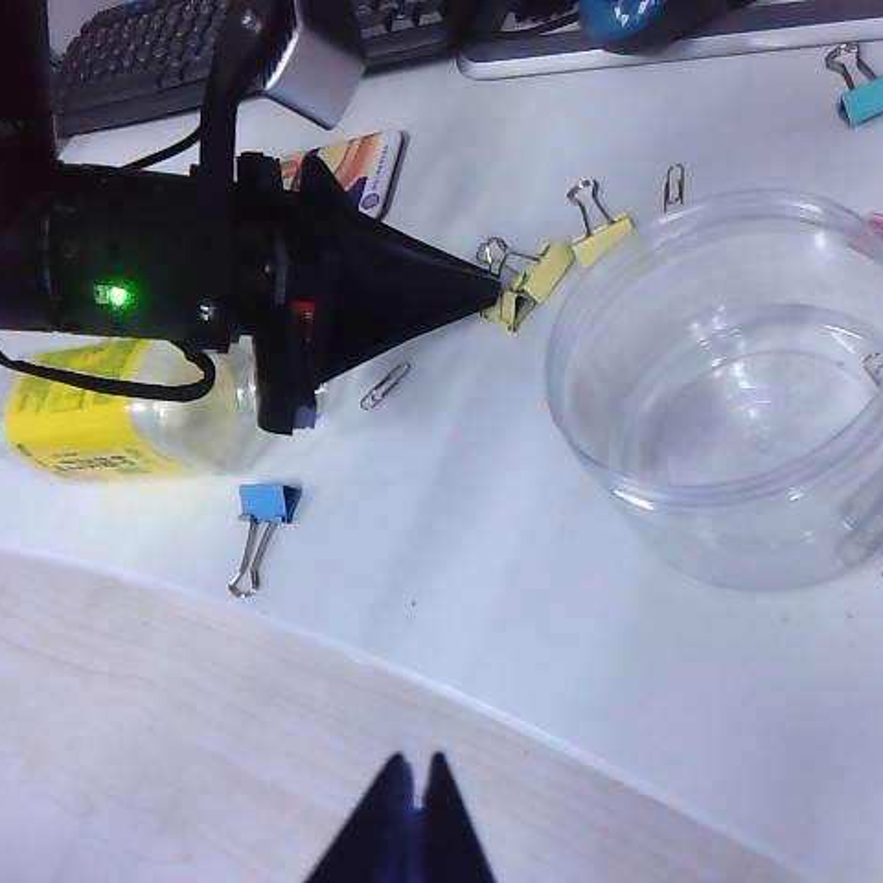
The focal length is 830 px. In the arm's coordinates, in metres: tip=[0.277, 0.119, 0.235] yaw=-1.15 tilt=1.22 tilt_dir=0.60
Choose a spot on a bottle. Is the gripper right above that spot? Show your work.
Bottle: at (76, 433)
Where the gripper would land: below the image
Error right in the image: about -0.247 m
Error up in the image: about 0.186 m
Image right, in the arm's axes = (cos(yaw), sin(yaw)) = (cos(-1.15), sin(-1.15)) = (0.408, -0.913)
Image up, in the arm's axes = (-sin(yaw), cos(yaw)) = (0.913, 0.408)
Move = error right * image right + error up * image up = -0.247 * (0.408, -0.913) + 0.186 * (0.913, 0.408) = (0.069, 0.301) m
New position = tip + move = (0.277, 0.119) + (0.069, 0.301) = (0.346, 0.420) m
Length of the move = sqrt(0.069^2 + 0.301^2) = 0.309 m
Lined up (within 0.02 m)? 0.309 >= 0.02, so no
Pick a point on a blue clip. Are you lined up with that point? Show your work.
Blue clip: at (869, 100)
Where the gripper would land: below the image
Error right in the image: about 0.091 m
Error up in the image: about 0.260 m
Image right, in the arm's axes = (cos(yaw), sin(yaw)) = (cos(-1.15), sin(-1.15)) = (0.408, -0.913)
Image up, in the arm's axes = (-sin(yaw), cos(yaw)) = (0.913, 0.408)
Move = error right * image right + error up * image up = 0.091 * (0.408, -0.913) + 0.260 * (0.913, 0.408) = (0.275, 0.023) m
New position = tip + move = (0.277, 0.119) + (0.275, 0.023) = (0.552, 0.142) m
Length of the move = sqrt(0.275^2 + 0.023^2) = 0.276 m
Lined up (within 0.02 m)? 0.276 >= 0.02, so no
